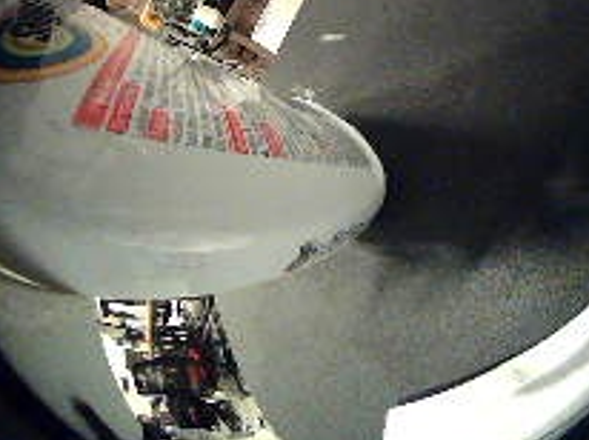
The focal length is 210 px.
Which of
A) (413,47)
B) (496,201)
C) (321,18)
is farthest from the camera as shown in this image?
(321,18)

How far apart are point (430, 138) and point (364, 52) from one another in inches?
3.72

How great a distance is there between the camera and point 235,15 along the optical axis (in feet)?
2.016

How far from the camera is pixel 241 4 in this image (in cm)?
58.3

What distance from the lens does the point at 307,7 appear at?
20.1cm

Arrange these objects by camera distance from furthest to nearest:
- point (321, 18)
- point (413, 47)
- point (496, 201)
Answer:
point (321, 18)
point (413, 47)
point (496, 201)

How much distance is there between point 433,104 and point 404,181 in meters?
0.045

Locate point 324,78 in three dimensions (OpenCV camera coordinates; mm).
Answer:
(26, -124, 162)

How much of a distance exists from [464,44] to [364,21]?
10.2 cm

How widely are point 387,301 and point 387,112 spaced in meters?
0.109

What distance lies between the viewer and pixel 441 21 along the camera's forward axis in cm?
7.1

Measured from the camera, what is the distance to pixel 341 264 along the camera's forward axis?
5.54 inches

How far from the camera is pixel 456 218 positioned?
8.5 centimetres

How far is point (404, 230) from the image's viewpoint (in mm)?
106

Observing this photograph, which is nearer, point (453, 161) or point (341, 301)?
point (453, 161)

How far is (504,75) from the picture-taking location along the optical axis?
0.054m

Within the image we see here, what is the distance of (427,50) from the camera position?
3.29 inches

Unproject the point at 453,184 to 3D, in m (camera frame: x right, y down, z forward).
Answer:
(0.073, -0.010, 0.084)

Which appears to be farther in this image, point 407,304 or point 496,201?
point 407,304

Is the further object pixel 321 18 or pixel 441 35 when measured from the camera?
pixel 321 18

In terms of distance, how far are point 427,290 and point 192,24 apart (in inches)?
59.15

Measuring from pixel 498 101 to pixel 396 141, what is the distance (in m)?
0.060

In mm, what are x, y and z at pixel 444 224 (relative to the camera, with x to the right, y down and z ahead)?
(68, 7, 89)
